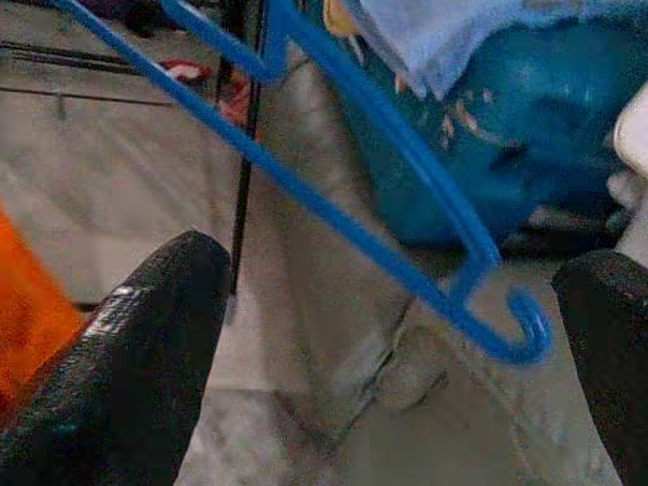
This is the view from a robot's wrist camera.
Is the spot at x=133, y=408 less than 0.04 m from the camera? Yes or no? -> no
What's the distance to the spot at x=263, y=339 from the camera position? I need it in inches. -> Roughly 35.5 in.
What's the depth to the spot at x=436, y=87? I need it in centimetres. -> Approximately 43.8 cm.
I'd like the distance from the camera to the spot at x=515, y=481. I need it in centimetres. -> Around 38.1 cm.
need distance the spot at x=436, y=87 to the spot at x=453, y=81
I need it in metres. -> They're about 0.016 m apart.
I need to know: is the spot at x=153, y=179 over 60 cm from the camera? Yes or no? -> yes
